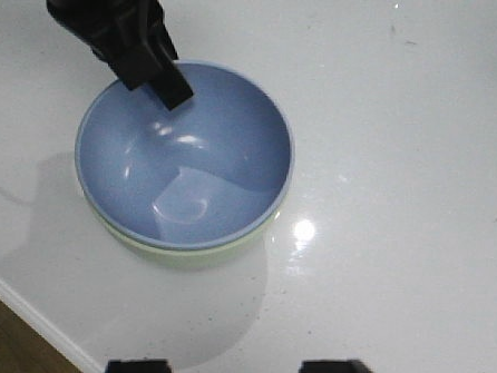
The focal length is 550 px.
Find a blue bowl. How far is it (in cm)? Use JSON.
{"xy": [189, 177], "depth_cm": 39.8}
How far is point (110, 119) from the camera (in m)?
0.364
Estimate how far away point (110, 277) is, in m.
0.378
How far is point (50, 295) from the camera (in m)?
0.371
